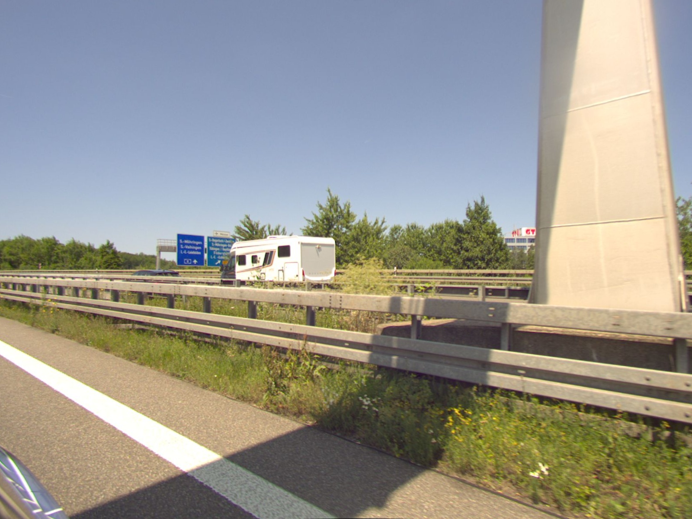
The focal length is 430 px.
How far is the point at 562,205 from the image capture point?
4268 millimetres

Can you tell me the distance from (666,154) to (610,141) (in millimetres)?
461

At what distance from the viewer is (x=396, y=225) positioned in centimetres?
5344

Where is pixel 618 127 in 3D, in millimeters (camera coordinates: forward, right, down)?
(3922, 2536, -1193)

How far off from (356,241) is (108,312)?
1075cm

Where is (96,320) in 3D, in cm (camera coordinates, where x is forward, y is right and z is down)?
(998, -563, 134)

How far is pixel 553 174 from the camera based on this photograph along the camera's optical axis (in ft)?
14.2

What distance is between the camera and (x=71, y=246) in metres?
75.5

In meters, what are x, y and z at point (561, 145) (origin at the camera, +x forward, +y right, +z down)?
(4.26, 2.17, -1.12)

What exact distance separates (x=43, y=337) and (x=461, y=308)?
9.57 meters

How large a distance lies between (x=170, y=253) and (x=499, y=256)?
52.8m

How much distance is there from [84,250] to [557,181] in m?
84.5

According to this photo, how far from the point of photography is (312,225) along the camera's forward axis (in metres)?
36.5

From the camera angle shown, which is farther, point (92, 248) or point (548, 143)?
point (92, 248)

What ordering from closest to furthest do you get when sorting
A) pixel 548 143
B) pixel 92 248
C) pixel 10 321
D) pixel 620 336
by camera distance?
1. pixel 620 336
2. pixel 548 143
3. pixel 10 321
4. pixel 92 248

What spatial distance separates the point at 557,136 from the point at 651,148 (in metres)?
0.84

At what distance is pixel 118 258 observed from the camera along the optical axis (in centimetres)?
6893

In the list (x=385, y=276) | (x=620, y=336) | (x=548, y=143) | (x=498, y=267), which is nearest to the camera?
(x=620, y=336)

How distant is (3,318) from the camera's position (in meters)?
13.1

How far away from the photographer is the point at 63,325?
32.8ft

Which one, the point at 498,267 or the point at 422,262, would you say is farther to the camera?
the point at 422,262

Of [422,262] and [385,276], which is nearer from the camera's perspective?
[385,276]

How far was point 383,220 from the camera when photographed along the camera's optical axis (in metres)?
36.0
